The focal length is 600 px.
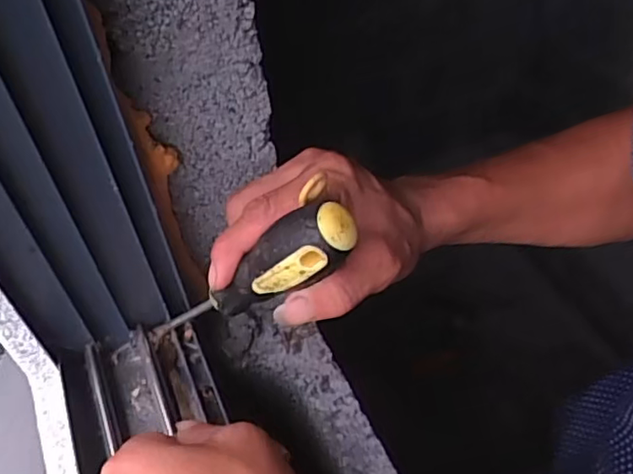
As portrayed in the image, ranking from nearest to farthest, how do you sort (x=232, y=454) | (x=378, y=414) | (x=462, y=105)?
1. (x=232, y=454)
2. (x=378, y=414)
3. (x=462, y=105)

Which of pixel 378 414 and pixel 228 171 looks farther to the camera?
pixel 378 414

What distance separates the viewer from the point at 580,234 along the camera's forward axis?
0.415 meters

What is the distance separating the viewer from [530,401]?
58.02 inches

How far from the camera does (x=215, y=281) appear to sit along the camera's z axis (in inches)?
12.13

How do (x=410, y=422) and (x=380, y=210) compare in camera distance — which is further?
(x=410, y=422)

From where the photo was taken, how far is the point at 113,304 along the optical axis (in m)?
0.380

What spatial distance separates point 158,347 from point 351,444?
140 millimetres

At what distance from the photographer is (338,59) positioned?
5.000ft

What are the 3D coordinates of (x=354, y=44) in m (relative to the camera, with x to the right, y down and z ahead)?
(0.097, -0.487, 1.504)

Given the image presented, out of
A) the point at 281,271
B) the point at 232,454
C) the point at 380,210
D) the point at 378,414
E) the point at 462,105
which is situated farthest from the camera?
the point at 462,105

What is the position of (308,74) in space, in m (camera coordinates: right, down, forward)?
(-0.021, -0.421, 1.540)

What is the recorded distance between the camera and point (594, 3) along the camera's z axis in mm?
1435

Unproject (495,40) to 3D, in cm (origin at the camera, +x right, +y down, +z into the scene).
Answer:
(45.6, -49.9, 151.3)

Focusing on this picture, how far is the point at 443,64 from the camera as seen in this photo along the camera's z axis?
155.8 centimetres

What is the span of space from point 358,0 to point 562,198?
3.854ft

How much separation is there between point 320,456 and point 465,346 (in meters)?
1.158

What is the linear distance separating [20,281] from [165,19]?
0.528 ft

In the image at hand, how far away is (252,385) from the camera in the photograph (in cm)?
43.9

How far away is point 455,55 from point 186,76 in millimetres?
1357

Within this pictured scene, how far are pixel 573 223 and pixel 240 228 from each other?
237 mm

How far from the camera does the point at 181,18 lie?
0.293 meters

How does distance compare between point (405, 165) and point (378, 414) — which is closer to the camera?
point (378, 414)
